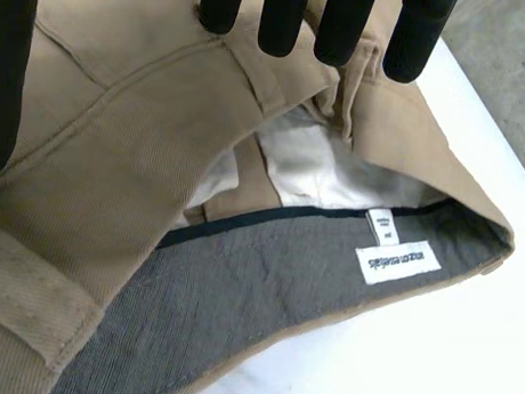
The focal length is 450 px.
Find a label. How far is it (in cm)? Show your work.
Location: (394, 262)
Edges: (395, 246), (402, 277)
Span in the image = sqrt((402 - 395)**2 + (277 - 246)**2) = 32 px
Actual span ~ 1.5 cm
Depth = focal length * actual span / span in the image = 450 * 1.5 / 32 = 21.1 cm
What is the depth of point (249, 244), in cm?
17.2
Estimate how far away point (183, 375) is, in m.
0.131
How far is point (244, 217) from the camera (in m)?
0.177
